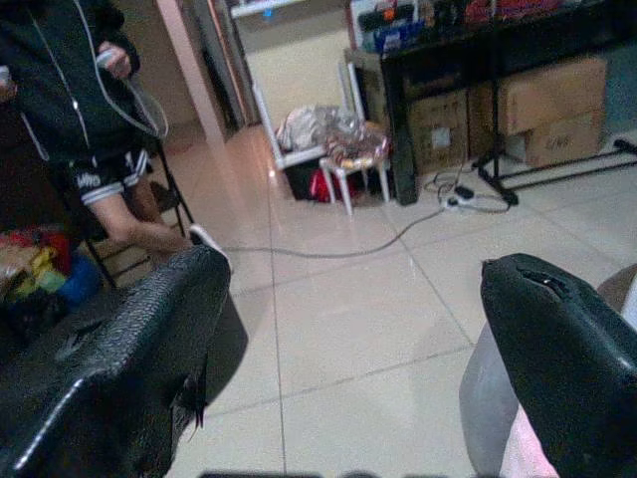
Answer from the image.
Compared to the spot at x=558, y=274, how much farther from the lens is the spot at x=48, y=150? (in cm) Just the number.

112.8

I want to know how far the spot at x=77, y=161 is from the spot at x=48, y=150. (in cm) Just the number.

8.7

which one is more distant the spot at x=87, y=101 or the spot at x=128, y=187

spot at x=128, y=187

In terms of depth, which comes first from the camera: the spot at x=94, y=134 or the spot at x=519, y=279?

spot at x=519, y=279

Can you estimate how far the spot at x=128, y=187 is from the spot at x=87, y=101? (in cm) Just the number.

29.1

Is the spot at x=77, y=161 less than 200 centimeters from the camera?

Yes.

